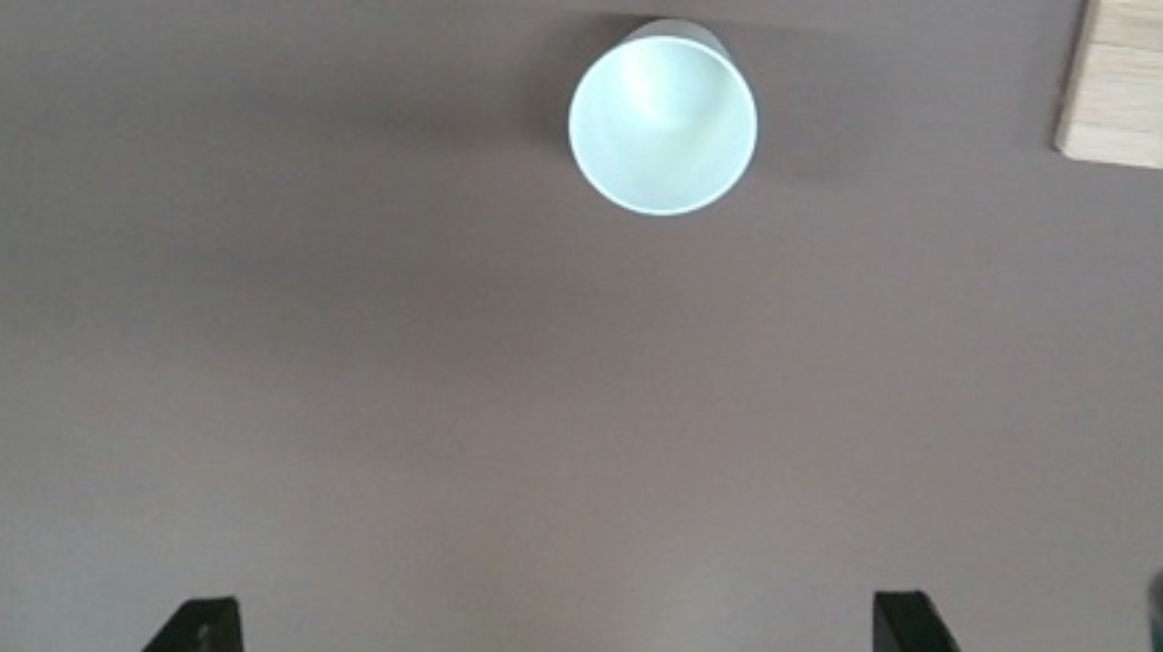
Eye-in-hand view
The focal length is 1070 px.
(1) Is the cup @ (672, 158) more than 4 cm in width?
a: Yes
b: No
Solution: a
(2) distance from camera to the cup @ (672, 158)?
a: 46.2 cm
b: 5.8 cm
c: 23.1 cm
d: 11.5 cm
Solution: a
